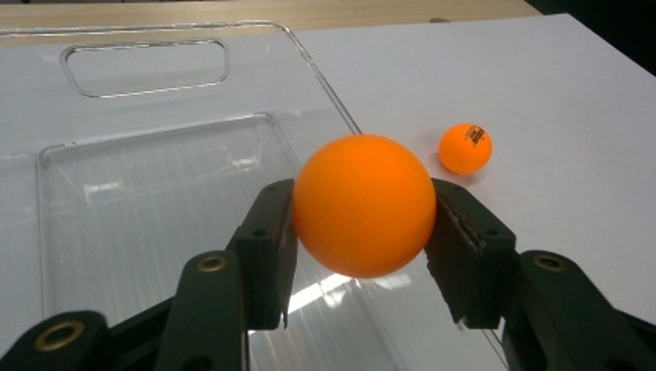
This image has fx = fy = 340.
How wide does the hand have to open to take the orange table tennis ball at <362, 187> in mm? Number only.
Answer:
34
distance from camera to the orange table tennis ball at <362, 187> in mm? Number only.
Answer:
73
